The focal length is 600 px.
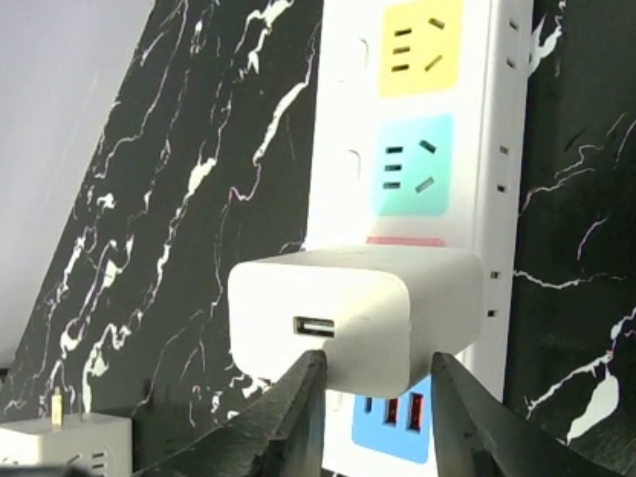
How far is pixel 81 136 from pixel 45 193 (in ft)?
0.242

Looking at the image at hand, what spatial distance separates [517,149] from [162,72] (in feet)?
0.815

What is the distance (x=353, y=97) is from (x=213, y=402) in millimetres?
183

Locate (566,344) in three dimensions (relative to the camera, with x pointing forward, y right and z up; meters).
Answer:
(0.192, 0.084, -0.036)

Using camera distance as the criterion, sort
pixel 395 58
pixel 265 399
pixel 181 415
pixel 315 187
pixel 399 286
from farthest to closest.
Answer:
1. pixel 181 415
2. pixel 315 187
3. pixel 395 58
4. pixel 399 286
5. pixel 265 399

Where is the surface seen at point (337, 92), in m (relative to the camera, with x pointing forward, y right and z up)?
(0.234, 0.008, 0.055)

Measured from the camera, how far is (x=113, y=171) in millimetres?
411

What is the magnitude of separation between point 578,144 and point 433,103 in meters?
0.051

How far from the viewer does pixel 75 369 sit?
43.1cm

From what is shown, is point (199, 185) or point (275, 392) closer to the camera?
point (275, 392)

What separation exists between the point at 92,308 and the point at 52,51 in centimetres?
17.7

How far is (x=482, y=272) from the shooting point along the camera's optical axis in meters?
0.176

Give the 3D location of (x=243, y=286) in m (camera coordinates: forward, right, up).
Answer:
(0.162, -0.019, -0.013)

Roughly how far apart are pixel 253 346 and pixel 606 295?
11.4 cm

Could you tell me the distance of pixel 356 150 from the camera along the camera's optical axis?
8.85 inches

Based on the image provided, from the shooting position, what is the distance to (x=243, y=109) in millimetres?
323

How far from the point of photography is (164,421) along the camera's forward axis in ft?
1.157

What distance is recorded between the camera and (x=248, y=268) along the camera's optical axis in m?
0.160

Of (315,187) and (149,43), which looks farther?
(149,43)

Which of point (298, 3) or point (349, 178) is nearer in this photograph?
point (349, 178)

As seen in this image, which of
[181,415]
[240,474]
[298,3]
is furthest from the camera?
[181,415]

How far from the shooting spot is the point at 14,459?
34.5cm

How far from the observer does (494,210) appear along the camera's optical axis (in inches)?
7.60
